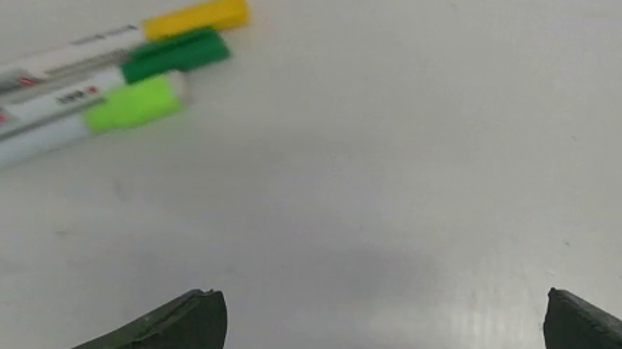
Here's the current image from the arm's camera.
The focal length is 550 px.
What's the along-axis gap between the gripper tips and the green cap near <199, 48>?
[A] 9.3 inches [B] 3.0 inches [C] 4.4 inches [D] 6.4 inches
[C] 4.4 inches
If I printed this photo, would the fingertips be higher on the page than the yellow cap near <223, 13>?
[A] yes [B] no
[B] no
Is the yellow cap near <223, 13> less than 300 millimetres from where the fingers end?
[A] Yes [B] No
[A] Yes
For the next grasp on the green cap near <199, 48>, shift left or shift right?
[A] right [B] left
[B] left
